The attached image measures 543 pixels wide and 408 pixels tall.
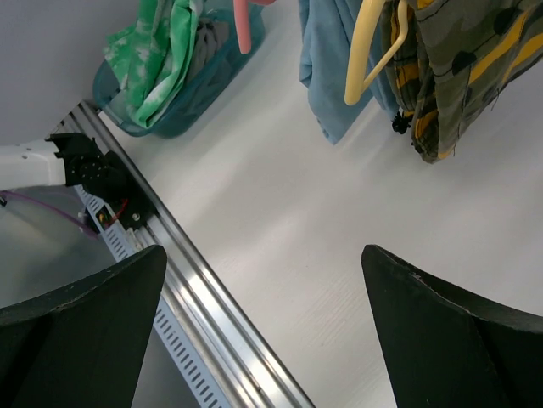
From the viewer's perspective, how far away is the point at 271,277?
1.637 feet

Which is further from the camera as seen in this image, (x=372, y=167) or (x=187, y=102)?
(x=187, y=102)

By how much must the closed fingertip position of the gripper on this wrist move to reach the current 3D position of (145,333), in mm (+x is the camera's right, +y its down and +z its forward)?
(-44, 28, -24)

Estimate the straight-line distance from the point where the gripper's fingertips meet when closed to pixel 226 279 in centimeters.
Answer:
39.2

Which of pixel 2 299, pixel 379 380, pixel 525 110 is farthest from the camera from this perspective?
pixel 2 299

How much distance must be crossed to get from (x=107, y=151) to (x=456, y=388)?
77.0cm

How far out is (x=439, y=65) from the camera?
0.712 feet

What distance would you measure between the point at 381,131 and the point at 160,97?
35.4 cm

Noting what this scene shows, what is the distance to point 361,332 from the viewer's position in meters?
0.432

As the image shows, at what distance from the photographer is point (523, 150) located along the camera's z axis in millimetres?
429

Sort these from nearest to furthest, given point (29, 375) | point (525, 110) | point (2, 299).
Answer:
point (29, 375) → point (525, 110) → point (2, 299)

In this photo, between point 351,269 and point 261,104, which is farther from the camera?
point 261,104

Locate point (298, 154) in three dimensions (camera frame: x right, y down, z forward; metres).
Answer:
(0.044, -0.086, 0.547)

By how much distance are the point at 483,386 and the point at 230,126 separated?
1.940 feet

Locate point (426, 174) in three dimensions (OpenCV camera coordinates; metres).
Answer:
(0.217, -0.045, 0.464)

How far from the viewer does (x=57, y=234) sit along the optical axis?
69.4cm

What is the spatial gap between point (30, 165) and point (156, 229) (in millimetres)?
215

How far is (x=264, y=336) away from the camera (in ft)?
1.559

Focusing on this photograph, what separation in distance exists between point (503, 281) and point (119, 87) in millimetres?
752

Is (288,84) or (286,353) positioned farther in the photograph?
(288,84)

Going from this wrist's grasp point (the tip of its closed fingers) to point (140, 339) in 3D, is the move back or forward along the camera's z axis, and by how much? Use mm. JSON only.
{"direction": "back", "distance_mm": 28}

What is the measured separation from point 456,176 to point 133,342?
0.457 m

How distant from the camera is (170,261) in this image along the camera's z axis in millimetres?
571

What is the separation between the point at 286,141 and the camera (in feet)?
1.844

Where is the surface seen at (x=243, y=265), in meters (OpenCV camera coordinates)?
(-0.044, 0.092, 0.521)

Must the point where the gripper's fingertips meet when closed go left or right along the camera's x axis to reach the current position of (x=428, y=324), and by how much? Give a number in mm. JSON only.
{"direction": "right", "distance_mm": 46}

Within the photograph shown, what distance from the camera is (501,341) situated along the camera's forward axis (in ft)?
0.201
